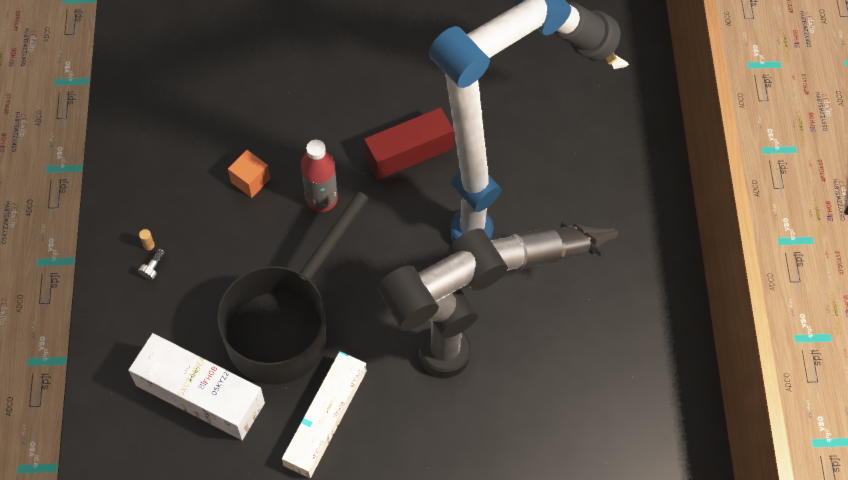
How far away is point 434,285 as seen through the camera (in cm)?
194.8

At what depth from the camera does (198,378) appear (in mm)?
2140

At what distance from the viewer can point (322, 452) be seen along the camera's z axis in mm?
2153

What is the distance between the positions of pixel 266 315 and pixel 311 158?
0.896ft

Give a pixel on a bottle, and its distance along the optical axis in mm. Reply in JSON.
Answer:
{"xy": [319, 177], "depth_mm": 2248}

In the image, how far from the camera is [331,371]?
218.5 centimetres

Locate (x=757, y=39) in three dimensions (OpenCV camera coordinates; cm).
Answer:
(88.0, -52.9, 360.2)

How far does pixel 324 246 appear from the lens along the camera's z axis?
221.0cm

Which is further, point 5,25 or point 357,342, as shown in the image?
point 5,25

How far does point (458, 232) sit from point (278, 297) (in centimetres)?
32.1

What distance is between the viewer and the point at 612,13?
2.551 meters

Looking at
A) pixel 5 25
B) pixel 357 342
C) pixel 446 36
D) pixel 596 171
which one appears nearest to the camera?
pixel 446 36

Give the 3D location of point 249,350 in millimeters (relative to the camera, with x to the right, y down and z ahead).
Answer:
(-286, 181, 2236)

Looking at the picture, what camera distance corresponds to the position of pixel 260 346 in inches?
88.17

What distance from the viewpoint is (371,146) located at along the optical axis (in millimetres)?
2344

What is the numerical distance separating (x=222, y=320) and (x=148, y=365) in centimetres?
13.7

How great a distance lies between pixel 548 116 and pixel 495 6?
0.839 ft

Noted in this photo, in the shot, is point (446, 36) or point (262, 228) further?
point (262, 228)
